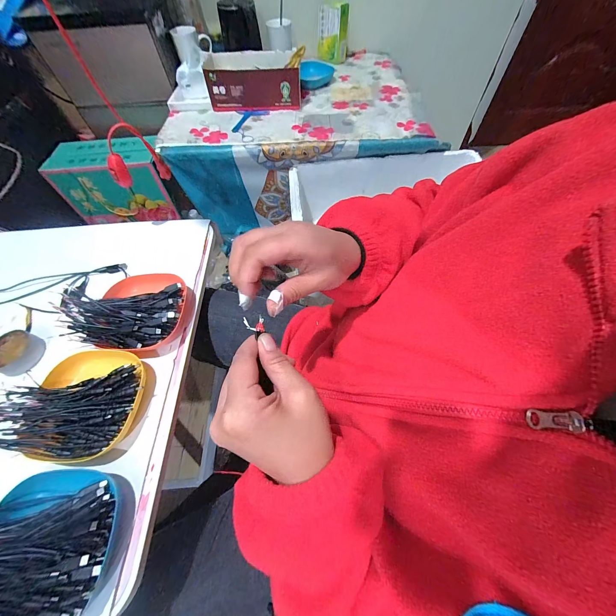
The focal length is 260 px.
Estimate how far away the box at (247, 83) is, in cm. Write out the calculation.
Endpoints: (205, 83), (299, 78)
Real span ≈ 27.0 cm
Apparent span = √((299 − 205)² + (83 − 78)²) = 94 px
Distance from the camera = focal length × real span ÷ apparent span = 260 × 27.0 ÷ 94 = 74.7 cm
